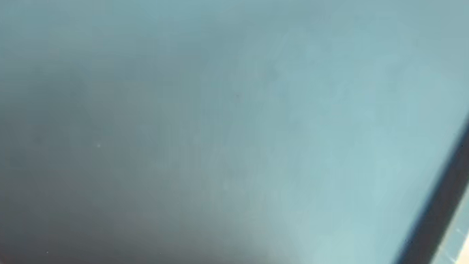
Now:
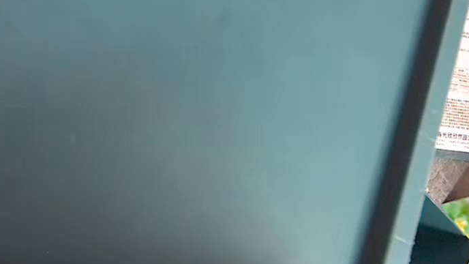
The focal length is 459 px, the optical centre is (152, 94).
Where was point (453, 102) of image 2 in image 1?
hidden
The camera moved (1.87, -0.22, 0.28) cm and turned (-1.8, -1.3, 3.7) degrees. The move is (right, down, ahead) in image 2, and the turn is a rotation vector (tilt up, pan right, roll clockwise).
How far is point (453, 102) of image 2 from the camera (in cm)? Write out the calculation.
Same point in image 1: hidden, so can't triangulate
Depth ~ 41.3 cm
